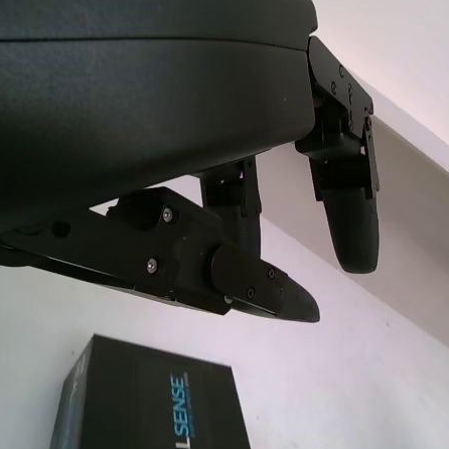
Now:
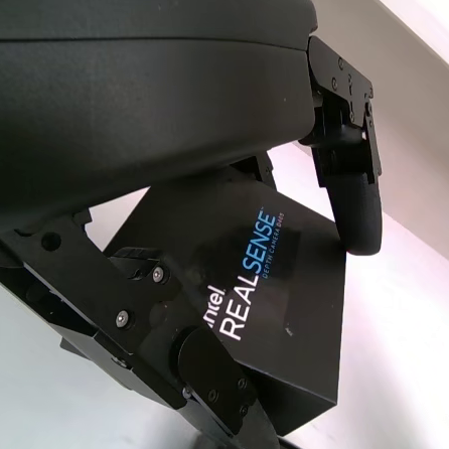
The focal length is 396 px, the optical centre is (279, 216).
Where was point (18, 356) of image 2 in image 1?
out of view
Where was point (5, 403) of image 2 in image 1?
out of view
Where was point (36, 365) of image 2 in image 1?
out of view
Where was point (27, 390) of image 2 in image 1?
out of view
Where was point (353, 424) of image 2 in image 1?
out of view
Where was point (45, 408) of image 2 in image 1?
out of view
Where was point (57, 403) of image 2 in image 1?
out of view
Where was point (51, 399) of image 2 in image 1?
out of view
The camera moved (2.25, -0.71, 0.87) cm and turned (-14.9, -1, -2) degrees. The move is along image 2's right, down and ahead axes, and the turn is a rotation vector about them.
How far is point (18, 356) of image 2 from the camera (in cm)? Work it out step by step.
In image 1: out of view, so can't triangulate
Estimated depth ≈ 19.5 cm
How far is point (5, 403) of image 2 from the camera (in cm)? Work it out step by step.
In image 1: out of view, so can't triangulate
Estimated depth ≈ 18.0 cm
